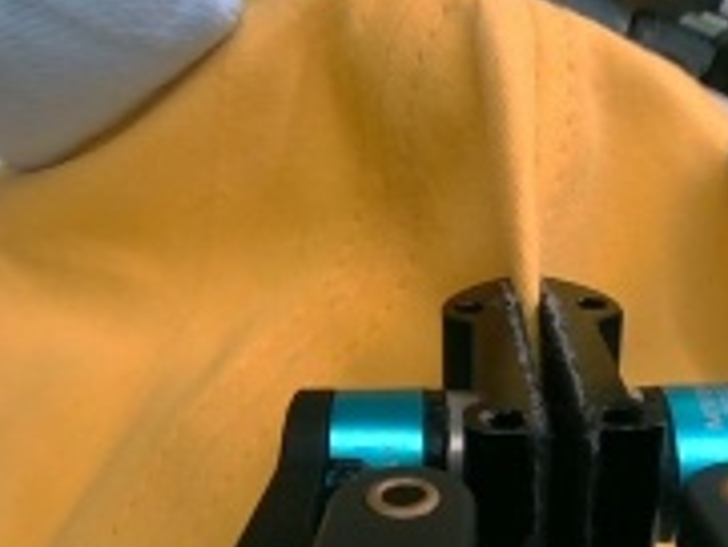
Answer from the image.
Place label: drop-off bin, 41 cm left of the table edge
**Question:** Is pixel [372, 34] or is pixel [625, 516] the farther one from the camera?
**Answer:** Pixel [372, 34]

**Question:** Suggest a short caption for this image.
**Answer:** Gripper pinching yellow-orange cloth

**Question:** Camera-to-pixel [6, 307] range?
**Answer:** 16cm

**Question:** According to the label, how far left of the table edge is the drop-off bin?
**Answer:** 41 cm

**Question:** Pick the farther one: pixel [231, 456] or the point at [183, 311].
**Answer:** The point at [183, 311]

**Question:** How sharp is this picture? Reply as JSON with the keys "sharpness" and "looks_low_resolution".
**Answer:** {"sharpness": "soft", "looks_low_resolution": true}

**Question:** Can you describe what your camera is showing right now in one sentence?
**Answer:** A black gripper with bright blue parts is pinching a fold of yellow-orange fabric, with a pale grey or white item at the top left.

